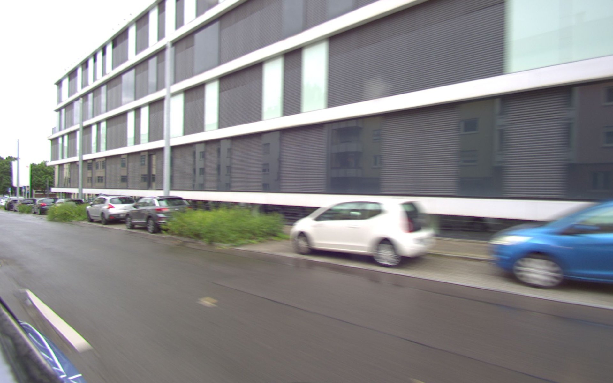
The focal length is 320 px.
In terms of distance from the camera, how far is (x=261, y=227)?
448 inches

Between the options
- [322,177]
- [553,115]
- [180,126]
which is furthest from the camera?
[180,126]

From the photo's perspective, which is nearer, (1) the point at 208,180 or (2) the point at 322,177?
(2) the point at 322,177

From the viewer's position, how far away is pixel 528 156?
915 centimetres

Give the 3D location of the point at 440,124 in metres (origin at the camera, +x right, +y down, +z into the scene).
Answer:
(4.68, -2.15, 10.76)

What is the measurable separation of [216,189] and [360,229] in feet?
45.1

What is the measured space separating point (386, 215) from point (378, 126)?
6.15 m

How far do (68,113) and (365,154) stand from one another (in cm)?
4336

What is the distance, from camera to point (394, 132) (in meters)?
11.8

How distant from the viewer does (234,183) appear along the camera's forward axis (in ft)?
59.1

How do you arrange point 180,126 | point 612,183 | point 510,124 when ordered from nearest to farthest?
point 612,183, point 510,124, point 180,126

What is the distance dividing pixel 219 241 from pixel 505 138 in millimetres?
9248

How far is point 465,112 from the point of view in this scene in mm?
10158

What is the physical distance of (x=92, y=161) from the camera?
3403 cm

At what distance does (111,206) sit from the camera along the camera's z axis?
57.0 ft

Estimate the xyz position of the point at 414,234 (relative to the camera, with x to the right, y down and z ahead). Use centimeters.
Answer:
(237, 90, 668)

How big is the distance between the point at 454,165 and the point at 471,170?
21.1 inches

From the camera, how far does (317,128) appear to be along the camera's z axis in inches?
557

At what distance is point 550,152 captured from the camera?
882 cm

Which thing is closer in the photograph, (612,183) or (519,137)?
(612,183)

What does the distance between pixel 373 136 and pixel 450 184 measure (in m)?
3.35

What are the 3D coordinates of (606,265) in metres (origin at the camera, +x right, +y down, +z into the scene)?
(4.54, 1.08, 4.75)
